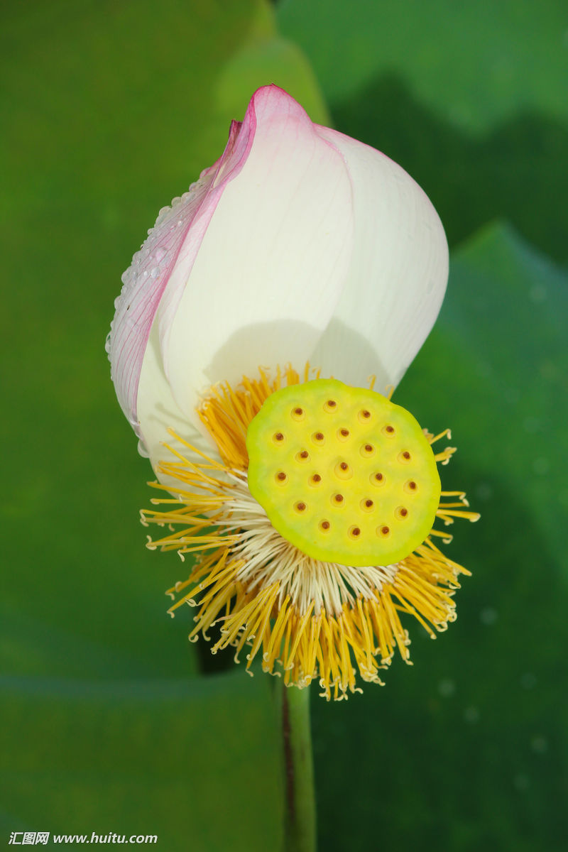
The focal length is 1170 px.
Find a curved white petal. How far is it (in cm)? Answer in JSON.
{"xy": [264, 257], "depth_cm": 18.9}
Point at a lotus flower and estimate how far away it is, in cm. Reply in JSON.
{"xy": [290, 307], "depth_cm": 19.3}
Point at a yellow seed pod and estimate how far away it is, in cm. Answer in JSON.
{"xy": [343, 473], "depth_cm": 17.7}
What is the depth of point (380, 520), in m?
0.176
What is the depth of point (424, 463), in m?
0.181
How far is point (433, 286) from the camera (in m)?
0.198
